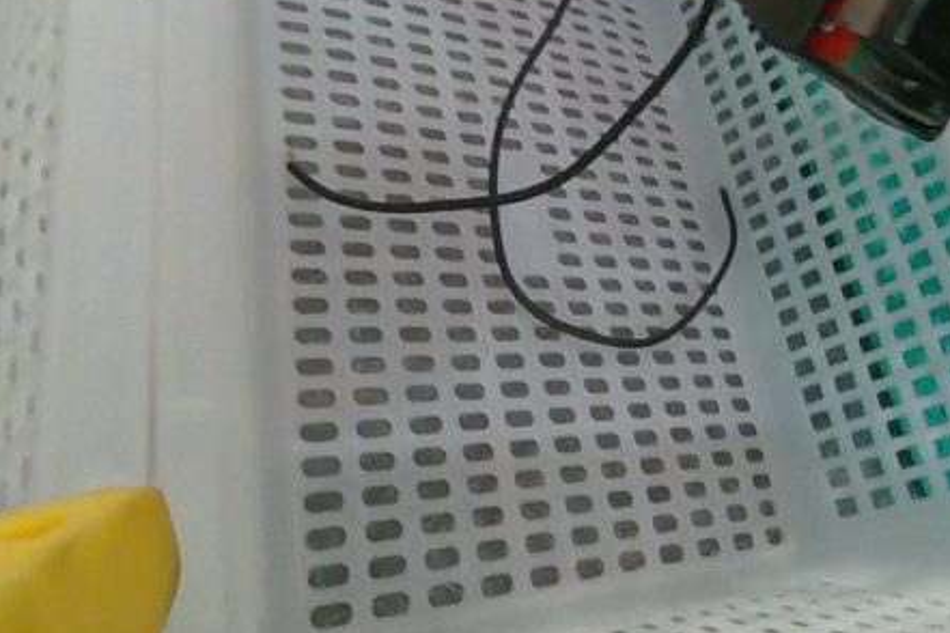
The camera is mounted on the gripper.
Distance from the end of the fingers to the white slotted plastic basket located at (457, 513), please.
[A] 6 in
[B] 3 in
[A]
